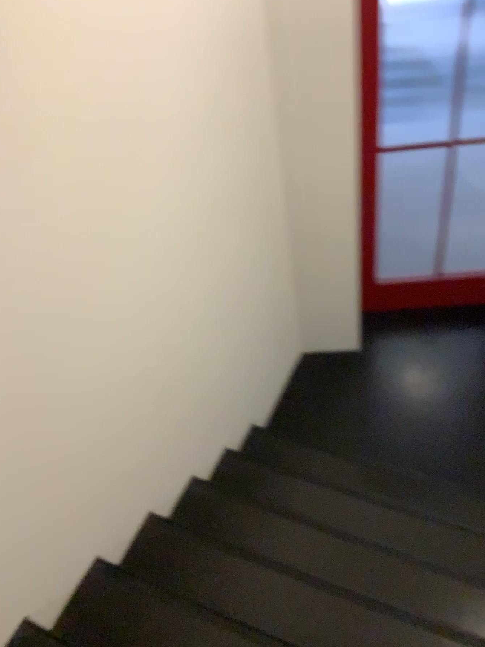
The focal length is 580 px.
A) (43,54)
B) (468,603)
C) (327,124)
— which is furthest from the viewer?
(327,124)

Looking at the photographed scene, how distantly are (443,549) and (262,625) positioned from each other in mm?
827

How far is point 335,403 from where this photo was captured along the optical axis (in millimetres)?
3306

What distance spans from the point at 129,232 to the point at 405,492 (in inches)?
67.1

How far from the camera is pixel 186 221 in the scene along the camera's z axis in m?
2.09

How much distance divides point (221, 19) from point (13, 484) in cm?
165

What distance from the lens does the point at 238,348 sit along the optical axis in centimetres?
276

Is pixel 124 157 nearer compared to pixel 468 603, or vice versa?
pixel 124 157

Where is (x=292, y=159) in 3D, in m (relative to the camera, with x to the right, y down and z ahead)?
(0.23, -0.77, 2.74)

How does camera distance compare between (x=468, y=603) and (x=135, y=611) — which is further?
(x=468, y=603)

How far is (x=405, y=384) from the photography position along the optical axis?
11.0 feet

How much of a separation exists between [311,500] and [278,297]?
110 centimetres

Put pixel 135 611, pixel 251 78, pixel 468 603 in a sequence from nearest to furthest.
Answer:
pixel 135 611, pixel 468 603, pixel 251 78

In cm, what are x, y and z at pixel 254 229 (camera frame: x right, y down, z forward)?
(5, -43, 268)

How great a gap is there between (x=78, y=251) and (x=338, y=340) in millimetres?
2193

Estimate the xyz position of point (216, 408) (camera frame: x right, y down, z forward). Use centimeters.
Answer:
(-12, 39, 266)

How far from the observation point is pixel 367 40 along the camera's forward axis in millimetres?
2640

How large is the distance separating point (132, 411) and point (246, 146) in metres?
1.18

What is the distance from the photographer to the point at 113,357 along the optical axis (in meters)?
1.85

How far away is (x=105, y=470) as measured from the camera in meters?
1.92

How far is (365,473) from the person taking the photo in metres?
2.75

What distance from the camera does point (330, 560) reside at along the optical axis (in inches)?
84.4
